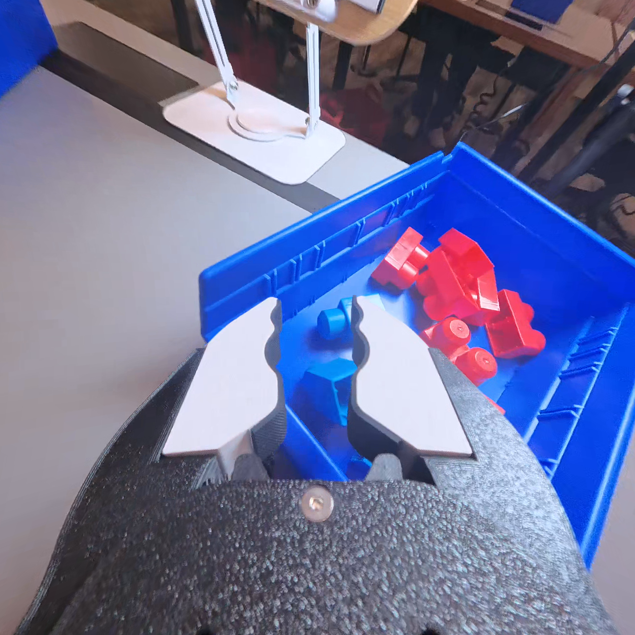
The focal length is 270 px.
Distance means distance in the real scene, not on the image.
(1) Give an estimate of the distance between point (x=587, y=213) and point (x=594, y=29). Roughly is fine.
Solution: 88 centimeters
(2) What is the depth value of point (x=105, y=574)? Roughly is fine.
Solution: 4 centimeters
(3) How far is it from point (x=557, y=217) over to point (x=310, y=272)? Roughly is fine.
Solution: 22 centimeters
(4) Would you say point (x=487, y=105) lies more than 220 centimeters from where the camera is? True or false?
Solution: false
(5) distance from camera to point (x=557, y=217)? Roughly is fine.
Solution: 23 centimeters
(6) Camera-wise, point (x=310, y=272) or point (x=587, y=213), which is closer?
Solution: point (x=310, y=272)
